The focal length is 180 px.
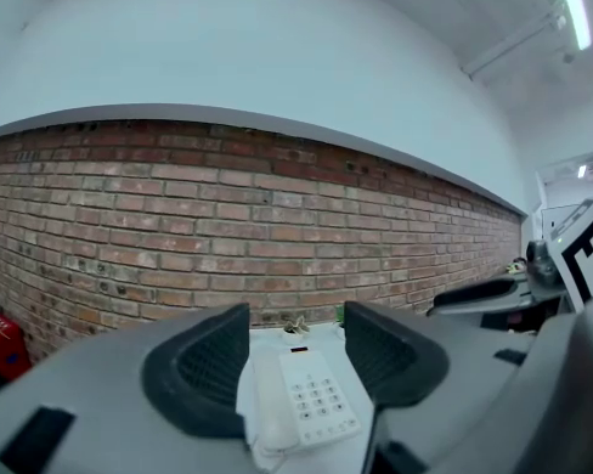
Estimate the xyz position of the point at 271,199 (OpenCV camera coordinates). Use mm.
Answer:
(-84, -124, 603)

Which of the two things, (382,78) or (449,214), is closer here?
(382,78)

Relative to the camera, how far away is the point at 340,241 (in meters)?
0.678

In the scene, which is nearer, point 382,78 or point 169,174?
point 169,174

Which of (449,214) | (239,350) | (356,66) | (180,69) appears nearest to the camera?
(239,350)

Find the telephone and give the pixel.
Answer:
(303, 399)

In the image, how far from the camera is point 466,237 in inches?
38.12

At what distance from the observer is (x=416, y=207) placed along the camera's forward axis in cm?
80.9

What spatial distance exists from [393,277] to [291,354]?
0.591 metres

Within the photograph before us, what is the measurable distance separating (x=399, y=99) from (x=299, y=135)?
524 mm

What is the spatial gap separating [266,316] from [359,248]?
421 mm

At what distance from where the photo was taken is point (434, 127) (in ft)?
2.284

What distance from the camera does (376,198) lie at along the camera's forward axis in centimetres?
73.2

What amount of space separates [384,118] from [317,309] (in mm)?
772

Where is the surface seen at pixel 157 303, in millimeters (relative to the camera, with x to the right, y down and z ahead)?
(-438, 221, 493)

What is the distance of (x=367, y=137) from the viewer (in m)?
0.559

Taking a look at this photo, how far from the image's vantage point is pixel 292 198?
0.624 meters

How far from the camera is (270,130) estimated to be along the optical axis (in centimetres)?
55.2
